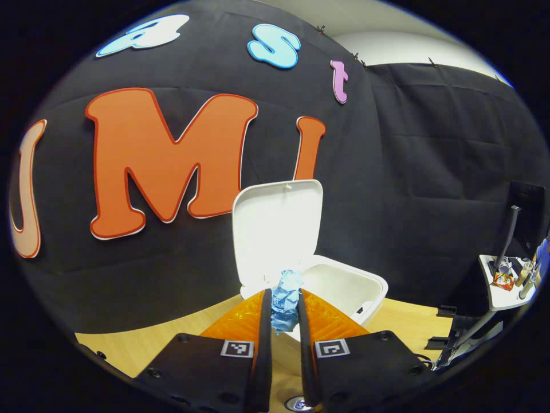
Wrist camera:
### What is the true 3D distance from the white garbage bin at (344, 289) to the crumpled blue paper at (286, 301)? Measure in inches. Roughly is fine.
About 11 in

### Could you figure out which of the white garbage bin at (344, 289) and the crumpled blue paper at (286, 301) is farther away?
The white garbage bin

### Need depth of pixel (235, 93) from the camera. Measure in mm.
About 350 mm

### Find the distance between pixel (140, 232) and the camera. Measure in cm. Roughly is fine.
About 28 cm

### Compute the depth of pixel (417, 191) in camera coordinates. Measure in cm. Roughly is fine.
About 82 cm

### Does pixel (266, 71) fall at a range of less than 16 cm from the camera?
No

